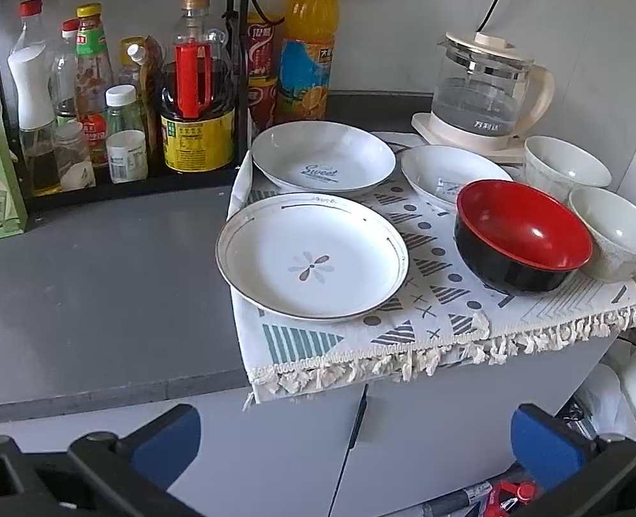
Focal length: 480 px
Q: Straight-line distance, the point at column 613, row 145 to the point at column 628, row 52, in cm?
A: Looks like 29.6 cm.
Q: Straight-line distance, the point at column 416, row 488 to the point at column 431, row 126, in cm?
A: Looks like 70.2 cm.
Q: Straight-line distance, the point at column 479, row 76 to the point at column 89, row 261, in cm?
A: Looks like 61.5 cm.
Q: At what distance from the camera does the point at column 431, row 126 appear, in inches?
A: 31.1 in or so.
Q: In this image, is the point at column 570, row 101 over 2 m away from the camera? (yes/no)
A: no
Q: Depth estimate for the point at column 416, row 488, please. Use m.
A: Close to 0.874 m.
